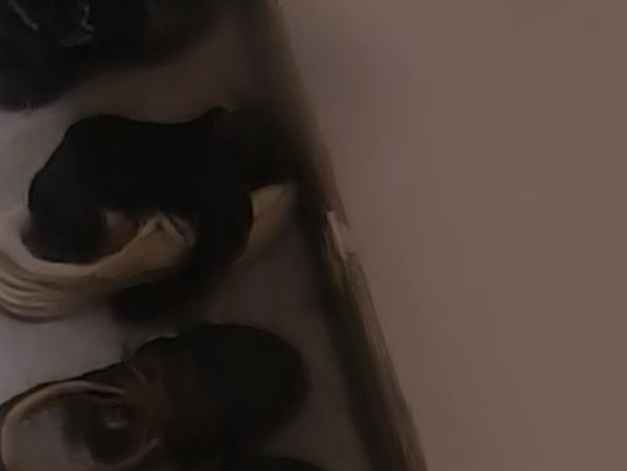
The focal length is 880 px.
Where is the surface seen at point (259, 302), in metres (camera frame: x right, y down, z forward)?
(-0.053, 0.064, 0.843)

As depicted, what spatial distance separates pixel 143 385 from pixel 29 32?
380mm

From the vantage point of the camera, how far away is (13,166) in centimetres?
84.9

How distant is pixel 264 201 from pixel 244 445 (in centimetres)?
21.9

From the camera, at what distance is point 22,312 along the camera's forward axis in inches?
31.11

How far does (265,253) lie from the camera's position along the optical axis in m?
0.854

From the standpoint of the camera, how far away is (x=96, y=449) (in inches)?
28.82

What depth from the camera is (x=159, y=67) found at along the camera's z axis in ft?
2.990

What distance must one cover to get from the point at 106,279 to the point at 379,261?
0.314 meters

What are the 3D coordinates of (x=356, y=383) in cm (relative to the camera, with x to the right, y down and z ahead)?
(3.5, 13.4, 82.3)

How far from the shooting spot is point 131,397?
0.698m

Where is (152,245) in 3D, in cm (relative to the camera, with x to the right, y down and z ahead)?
(-13.8, 0.8, 74.3)

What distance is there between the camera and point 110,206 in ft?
2.454

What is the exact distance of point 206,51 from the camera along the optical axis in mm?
930

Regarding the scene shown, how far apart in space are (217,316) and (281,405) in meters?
0.109

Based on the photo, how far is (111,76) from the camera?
34.98 inches

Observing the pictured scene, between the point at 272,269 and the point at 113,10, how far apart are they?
1.009ft

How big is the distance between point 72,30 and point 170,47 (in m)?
0.110
